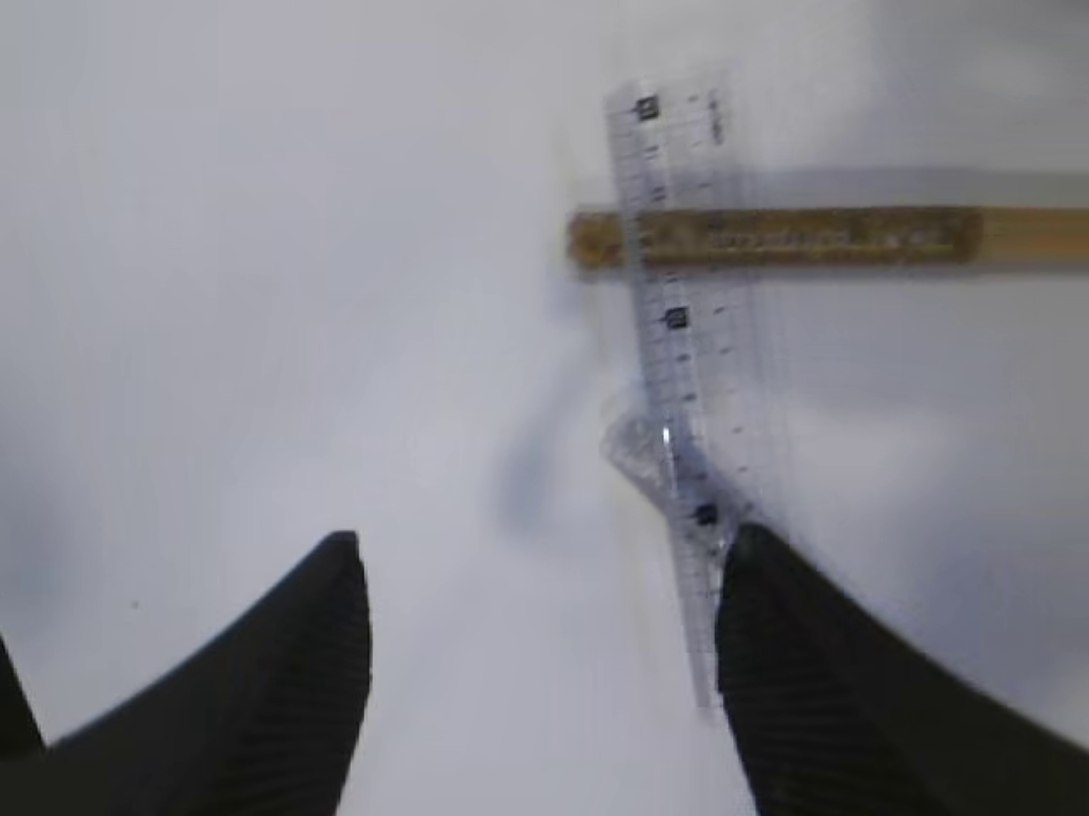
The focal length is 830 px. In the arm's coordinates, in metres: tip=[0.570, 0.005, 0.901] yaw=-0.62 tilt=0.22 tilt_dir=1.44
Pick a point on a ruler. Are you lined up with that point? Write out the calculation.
Ruler: pixel (681, 340)
Spot straight below the gripper: (574, 381)
Error right in the image ≈ 0.028 m
Error up in the image ≈ 0.013 m
Image right, in the arm's axes = (cos(yaw), sin(yaw)) = (cos(-0.62), sin(-0.62)) = (0.814, -0.581)
Image up, in the arm's axes = (-sin(yaw), cos(yaw)) = (0.581, 0.814)
Move = error right * image right + error up * image up = 0.028 * (0.814, -0.581) + 0.013 * (0.581, 0.814) = (0.030, -0.006) m
Goal = tip + move = (0.570, 0.005) + (0.030, -0.006) = (0.600, -0.001) m
Length of the move = sqrt(0.030^2 + (-0.006)^2) = 0.031 m
Lined up (within 0.02 m)? 0.031 >= 0.02, so no
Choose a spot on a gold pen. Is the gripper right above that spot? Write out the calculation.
Gold pen: pixel (800, 238)
Spot straight below the gripper: (574, 381)
Error right in the image ≈ 0.055 m
Error up in the image ≈ 0.038 m
Image right, in the arm's axes = (cos(yaw), sin(yaw)) = (cos(-0.62), sin(-0.62)) = (0.814, -0.581)
Image up, in the arm's axes = (-sin(yaw), cos(yaw)) = (0.581, 0.814)
Move = error right * image right + error up * image up = 0.055 * (0.814, -0.581) + 0.038 * (0.581, 0.814) = (0.067, -0.001) m
Goal = tip + move = (0.570, 0.005) + (0.067, -0.001) = (0.637, 0.004) m
Length of the move = sqrt(0.067^2 + (-0.001)^2) = 0.067 m
Lined up (within 0.02 m)? 0.067 >= 0.02, so no
